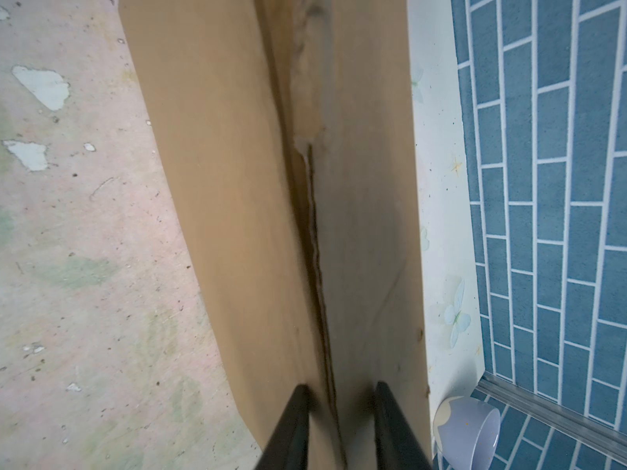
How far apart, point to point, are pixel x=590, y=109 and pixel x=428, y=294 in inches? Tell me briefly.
I get 12.2 inches.

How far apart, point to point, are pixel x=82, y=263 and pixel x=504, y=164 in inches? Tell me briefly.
I get 21.0 inches.

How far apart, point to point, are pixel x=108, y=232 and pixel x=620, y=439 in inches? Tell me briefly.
I get 31.7 inches.

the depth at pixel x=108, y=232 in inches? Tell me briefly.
Somewhere near 7.1 inches.

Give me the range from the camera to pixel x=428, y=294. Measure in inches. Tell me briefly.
Pixel x=428, y=294 sits about 15.9 inches away.

